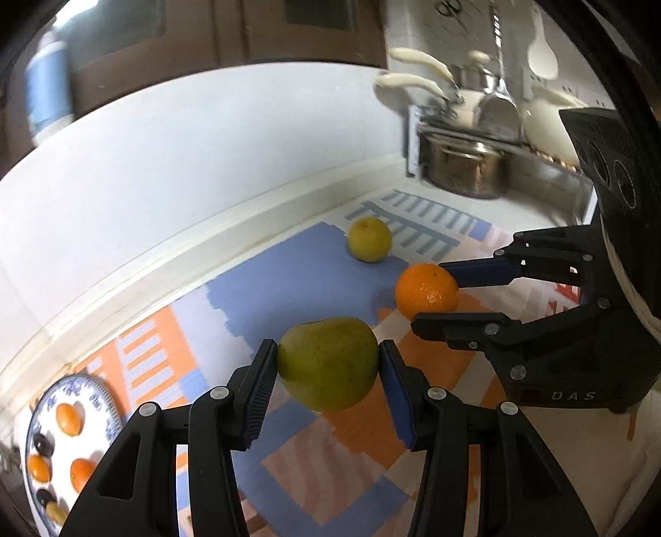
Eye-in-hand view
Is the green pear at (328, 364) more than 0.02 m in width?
yes

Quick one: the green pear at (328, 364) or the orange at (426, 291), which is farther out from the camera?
orange

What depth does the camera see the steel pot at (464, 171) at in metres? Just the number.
0.397

